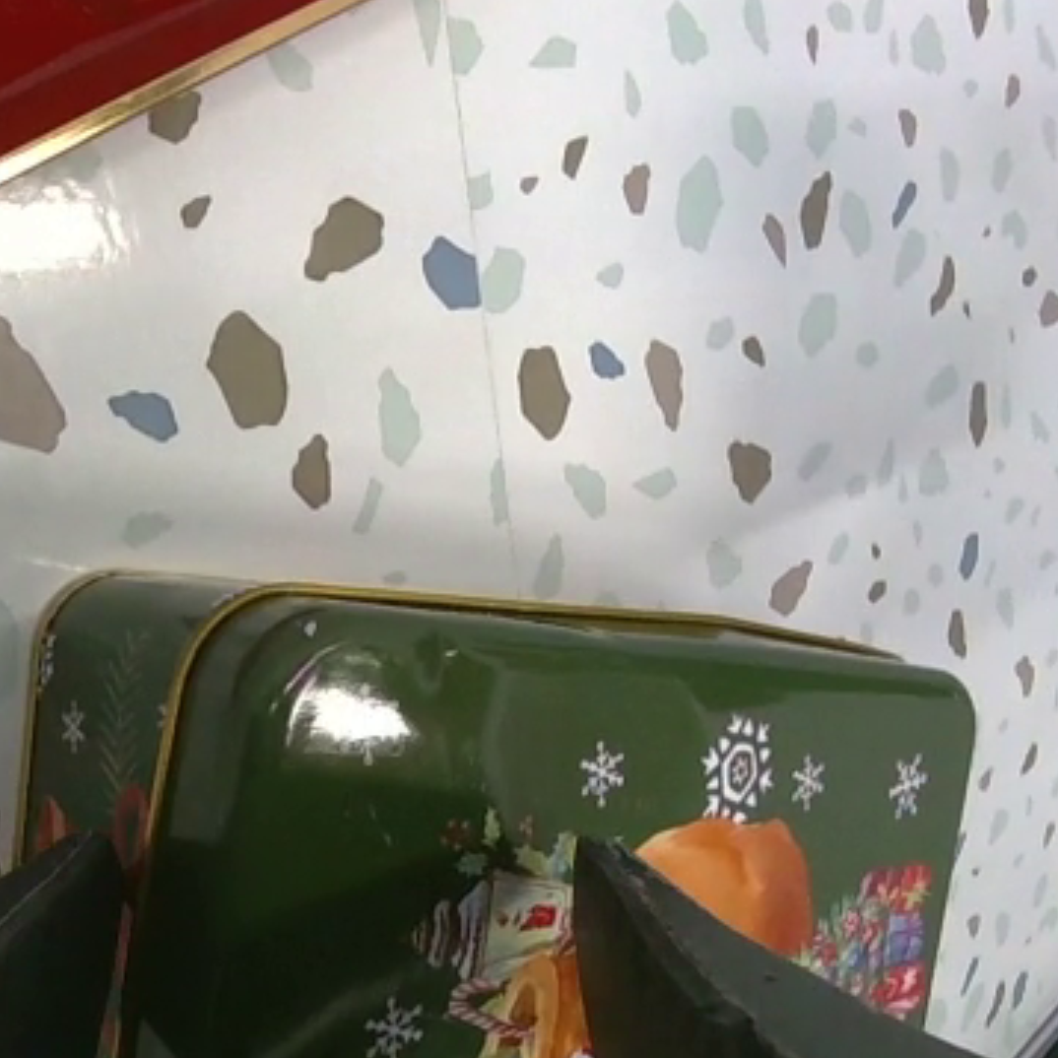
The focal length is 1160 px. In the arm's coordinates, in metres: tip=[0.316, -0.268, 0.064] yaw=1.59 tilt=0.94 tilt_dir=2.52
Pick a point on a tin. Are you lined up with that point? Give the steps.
Tin: at (536, 956)
Going straight down, the gripper lands at: (342, 858)
Offset right in the picture ≈ 0.026 m
Offset up in the picture ≈ -0.016 m
Picture right, in the arm's axes = (cos(yaw), sin(yaw)) = (cos(1.59), sin(1.59)) = (-0.019, 1.000)
Picture up, in the arm's axes = (-sin(yaw), cos(yaw)) = (-1.000, -0.019)
Move = offset right * picture right + offset up * picture up = 0.026 * (-0.019, 1.000) + (-0.016) * (-1.000, -0.019) = (0.016, 0.026) m
Goal = tip + move = (0.316, -0.268) + (0.016, 0.026) = (0.332, -0.242) m
Length of the move = sqrt(0.016^2 + 0.026^2) = 0.031 m
Lined up (within 0.02 m)? 0.031 >= 0.02, so no
